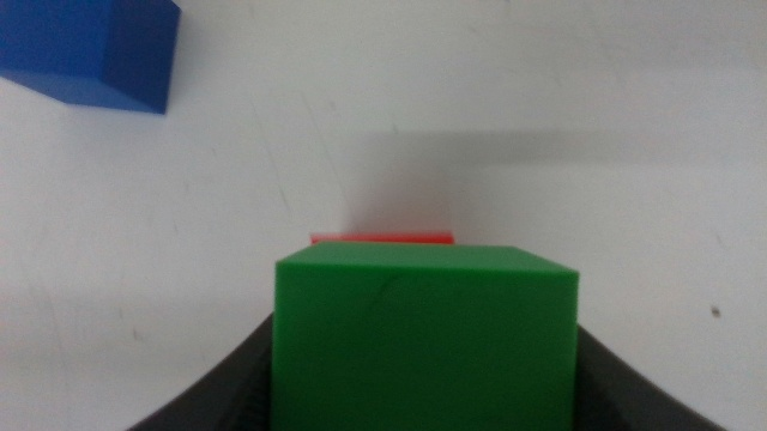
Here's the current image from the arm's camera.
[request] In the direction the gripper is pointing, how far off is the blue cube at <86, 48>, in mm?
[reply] 103 millimeters
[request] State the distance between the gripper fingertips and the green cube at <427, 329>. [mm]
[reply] 29 millimeters
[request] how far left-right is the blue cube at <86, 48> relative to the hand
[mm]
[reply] left 113 millimeters
